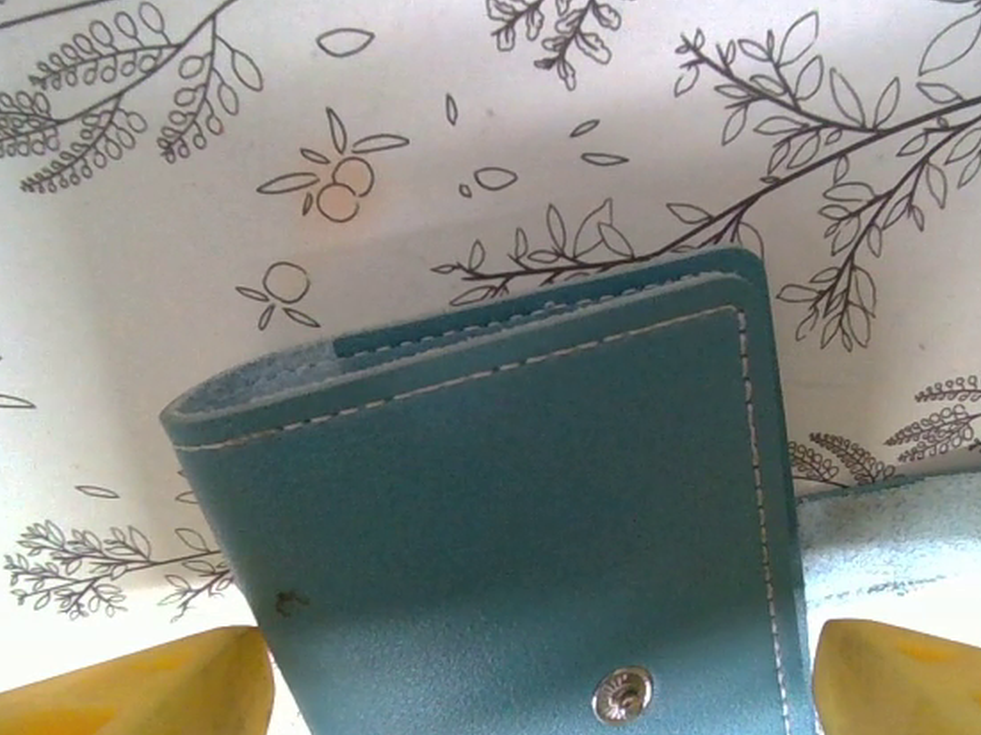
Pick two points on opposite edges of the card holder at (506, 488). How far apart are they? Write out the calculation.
True size ≈ 7.0 cm
Edges: (250, 606), (798, 533)
Size in the image = √((798 - 250)² + (606 - 533)²) = 553 px
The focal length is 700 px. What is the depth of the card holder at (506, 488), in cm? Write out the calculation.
Distance from the camera = focal length × true size / size in the image = 700 × 7.0 / 553 = 8.9 cm
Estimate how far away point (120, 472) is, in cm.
10.1
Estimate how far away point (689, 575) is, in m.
0.089
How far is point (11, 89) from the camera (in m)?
0.083
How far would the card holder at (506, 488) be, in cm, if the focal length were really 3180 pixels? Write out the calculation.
Distance from the camera = focal length × true size / size in the image = 3180 × 7.0 / 553 = 40.3 cm
